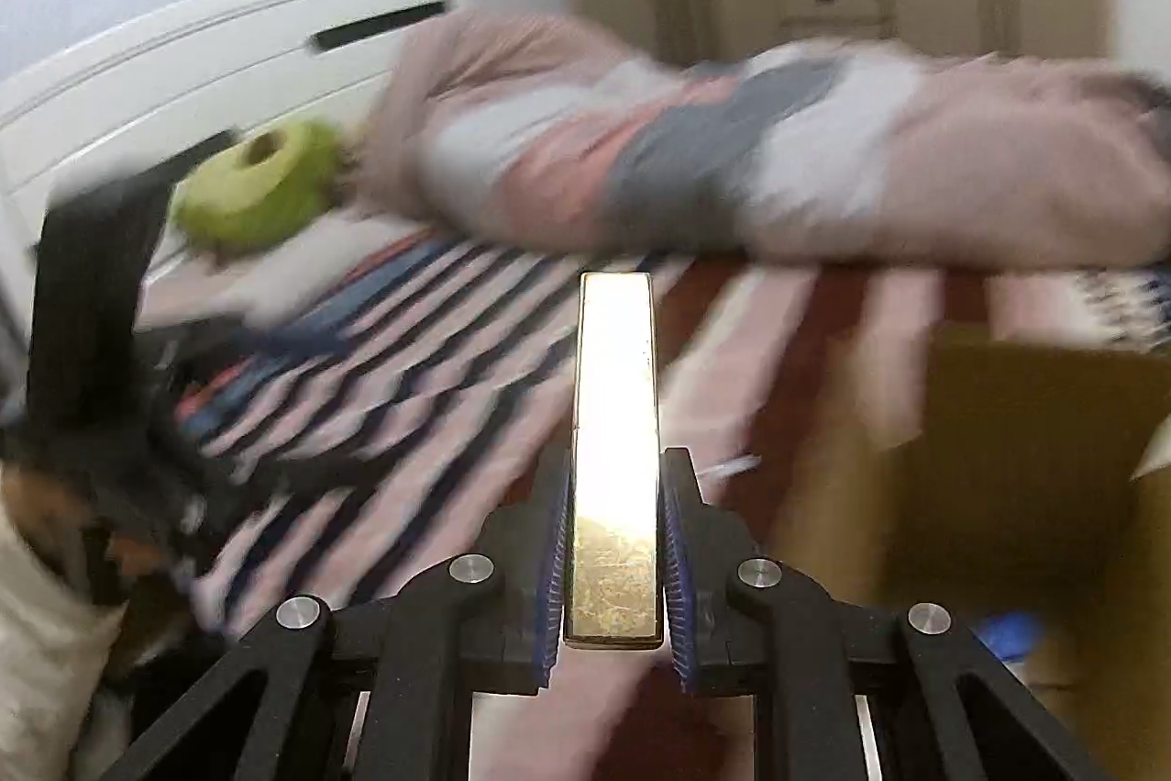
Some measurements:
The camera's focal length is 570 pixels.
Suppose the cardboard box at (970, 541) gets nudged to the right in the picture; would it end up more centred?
no
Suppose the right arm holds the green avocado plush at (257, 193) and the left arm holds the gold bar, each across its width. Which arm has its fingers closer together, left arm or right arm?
left arm
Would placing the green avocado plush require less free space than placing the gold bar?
no
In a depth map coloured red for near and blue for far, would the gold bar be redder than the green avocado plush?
yes
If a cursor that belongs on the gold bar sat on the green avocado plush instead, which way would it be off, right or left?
left
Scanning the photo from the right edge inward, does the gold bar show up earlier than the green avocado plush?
yes
